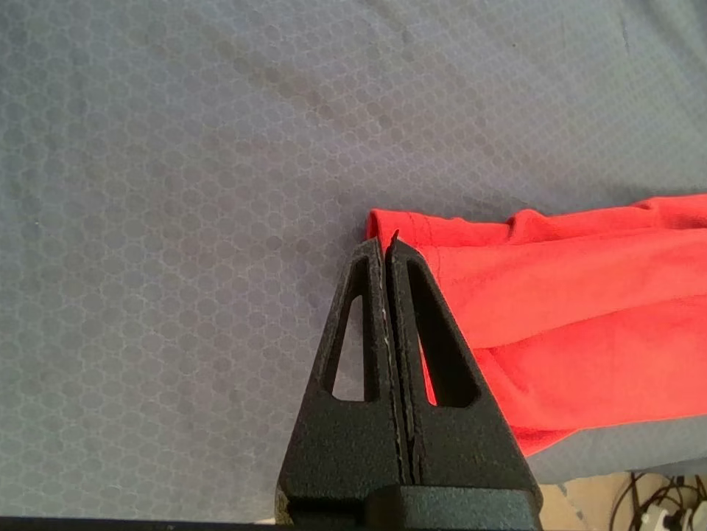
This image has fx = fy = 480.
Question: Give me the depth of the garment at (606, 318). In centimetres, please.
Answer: In this image, the depth of the garment at (606, 318) is roughly 27.6 centimetres.

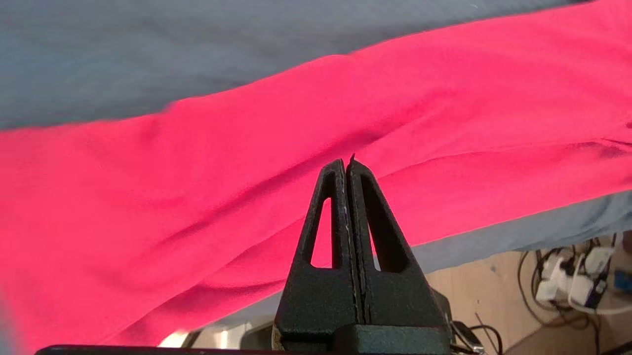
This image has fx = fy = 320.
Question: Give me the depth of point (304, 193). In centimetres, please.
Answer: In this image, the depth of point (304, 193) is roughly 18.1 centimetres.

